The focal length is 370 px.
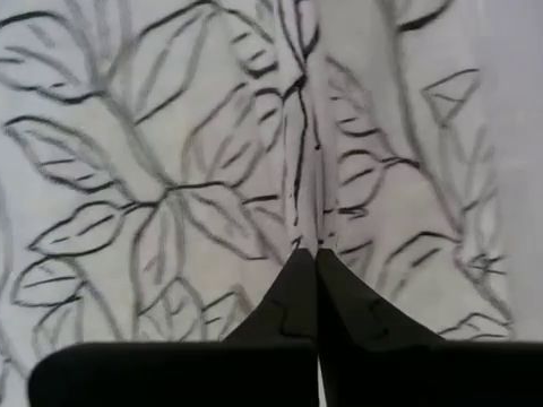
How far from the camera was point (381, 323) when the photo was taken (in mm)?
63

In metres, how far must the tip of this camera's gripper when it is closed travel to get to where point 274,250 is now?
0.05

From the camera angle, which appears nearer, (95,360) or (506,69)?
(95,360)

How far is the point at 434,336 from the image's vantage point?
0.199 ft

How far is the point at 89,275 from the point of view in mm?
163

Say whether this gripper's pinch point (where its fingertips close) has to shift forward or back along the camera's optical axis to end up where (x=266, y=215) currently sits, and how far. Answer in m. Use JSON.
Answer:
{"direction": "forward", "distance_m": 0.043}

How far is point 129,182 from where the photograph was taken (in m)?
0.15

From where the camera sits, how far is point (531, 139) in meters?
0.14

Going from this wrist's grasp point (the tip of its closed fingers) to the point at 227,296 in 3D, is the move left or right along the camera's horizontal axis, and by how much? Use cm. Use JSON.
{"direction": "left", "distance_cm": 3.1}

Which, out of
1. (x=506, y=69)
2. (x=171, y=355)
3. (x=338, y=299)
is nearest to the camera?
(x=171, y=355)

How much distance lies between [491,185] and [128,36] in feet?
0.50

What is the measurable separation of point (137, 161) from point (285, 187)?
0.200 ft

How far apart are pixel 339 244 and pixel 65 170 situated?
0.387 feet

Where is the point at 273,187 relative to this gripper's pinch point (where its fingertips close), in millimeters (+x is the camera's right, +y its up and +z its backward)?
(-11, 26, -40)

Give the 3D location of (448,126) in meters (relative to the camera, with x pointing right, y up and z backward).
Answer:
(0.069, 0.030, -0.140)

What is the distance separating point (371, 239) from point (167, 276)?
0.09 metres

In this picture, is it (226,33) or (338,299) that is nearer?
(338,299)

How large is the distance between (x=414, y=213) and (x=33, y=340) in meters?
0.18

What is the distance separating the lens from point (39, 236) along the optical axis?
159mm

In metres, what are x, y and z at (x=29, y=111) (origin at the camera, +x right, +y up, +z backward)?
(-0.096, 0.037, -0.145)

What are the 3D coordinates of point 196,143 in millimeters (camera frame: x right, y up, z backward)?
(-30, 24, -146)

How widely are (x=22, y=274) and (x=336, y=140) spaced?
15.0 cm

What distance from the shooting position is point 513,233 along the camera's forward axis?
0.15 m

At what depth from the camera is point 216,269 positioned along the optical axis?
0.16 meters

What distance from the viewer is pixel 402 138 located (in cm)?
14.2

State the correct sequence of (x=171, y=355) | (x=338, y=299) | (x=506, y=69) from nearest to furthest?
(x=171, y=355), (x=338, y=299), (x=506, y=69)

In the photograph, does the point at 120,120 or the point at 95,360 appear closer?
the point at 95,360
